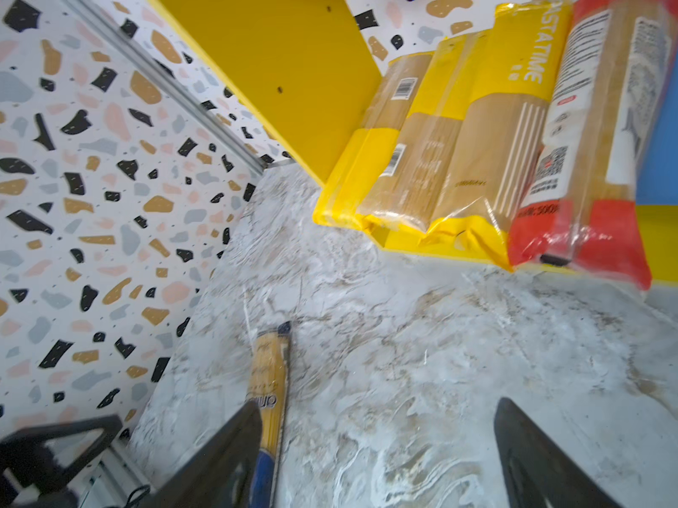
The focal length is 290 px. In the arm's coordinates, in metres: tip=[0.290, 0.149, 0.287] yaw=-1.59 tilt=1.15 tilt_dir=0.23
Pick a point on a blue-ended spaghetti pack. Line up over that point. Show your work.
Blue-ended spaghetti pack: at (268, 374)
Spot straight below the gripper: (506, 447)
Error right in the image ≈ -0.325 m
Error up in the image ≈ 0.101 m
Image right, in the arm's axes = (cos(yaw), sin(yaw)) = (cos(-1.59), sin(-1.59)) = (-0.019, -1.000)
Image up, in the arm's axes = (-sin(yaw), cos(yaw)) = (1.000, -0.019)
Move = error right × image right + error up × image up = -0.325 × (-0.019, -1.000) + 0.101 × (1.000, -0.019) = (0.107, 0.323) m
Target = tip + move = (0.290, 0.149) + (0.107, 0.323) = (0.397, 0.472) m
Length of the move = √(0.107² + 0.323²) = 0.340 m
Lined up before the move (within 0.02 m)? 0.340 ≥ 0.02, so no
